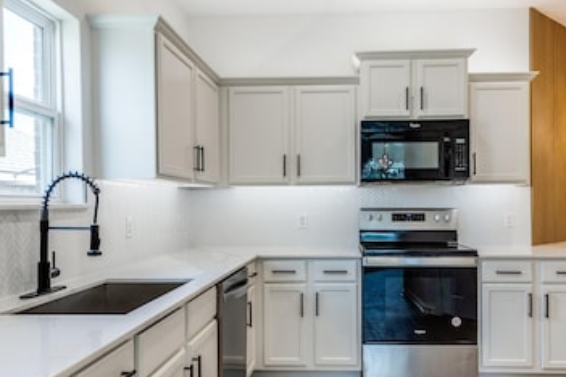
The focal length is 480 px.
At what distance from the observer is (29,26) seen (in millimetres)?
2275

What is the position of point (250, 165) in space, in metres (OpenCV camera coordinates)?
(-0.23, -0.17, 3.73)

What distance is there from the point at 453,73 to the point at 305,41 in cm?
125

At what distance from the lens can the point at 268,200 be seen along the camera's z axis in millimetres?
3961

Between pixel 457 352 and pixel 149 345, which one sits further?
pixel 457 352

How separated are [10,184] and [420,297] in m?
2.42

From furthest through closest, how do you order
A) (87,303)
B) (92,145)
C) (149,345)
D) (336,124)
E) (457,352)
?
(336,124) > (457,352) > (92,145) > (87,303) > (149,345)

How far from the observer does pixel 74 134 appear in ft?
7.96

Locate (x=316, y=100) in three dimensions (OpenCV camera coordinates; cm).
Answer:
(27, -66, 368)

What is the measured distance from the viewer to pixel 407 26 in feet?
12.8

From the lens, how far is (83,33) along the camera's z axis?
2468 millimetres

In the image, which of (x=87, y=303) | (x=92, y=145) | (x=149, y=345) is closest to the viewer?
(x=149, y=345)

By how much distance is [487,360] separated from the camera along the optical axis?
310 centimetres

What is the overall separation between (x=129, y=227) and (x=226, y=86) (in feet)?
4.64

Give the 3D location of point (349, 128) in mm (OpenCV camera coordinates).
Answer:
(512, -449, 3628)

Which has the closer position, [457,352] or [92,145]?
[92,145]

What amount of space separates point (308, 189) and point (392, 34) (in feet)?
4.68

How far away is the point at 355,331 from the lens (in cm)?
325

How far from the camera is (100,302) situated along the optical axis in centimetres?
219

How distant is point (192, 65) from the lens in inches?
122

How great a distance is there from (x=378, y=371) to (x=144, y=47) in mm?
2466

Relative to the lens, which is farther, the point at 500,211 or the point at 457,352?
the point at 500,211

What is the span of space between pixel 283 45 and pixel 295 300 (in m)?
2.08
